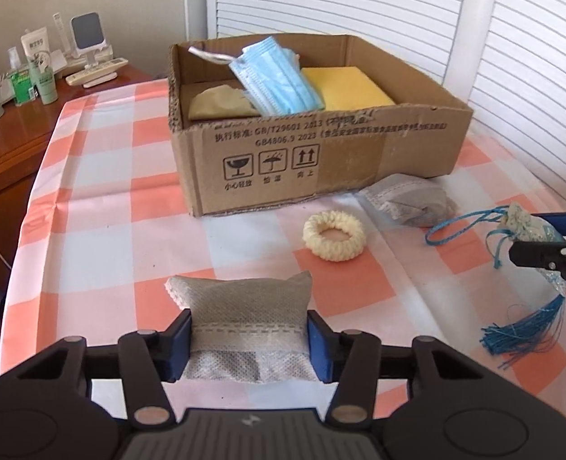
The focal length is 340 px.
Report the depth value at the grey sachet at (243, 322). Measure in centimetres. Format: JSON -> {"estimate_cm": 12.8}
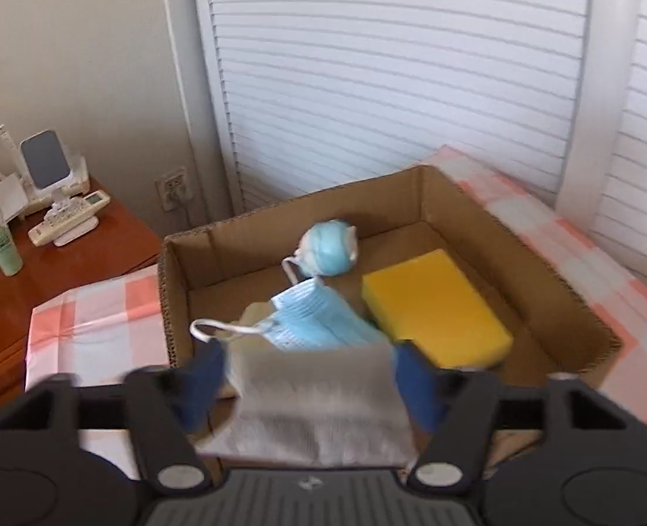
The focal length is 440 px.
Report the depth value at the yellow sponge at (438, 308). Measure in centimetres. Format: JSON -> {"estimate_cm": 28.6}
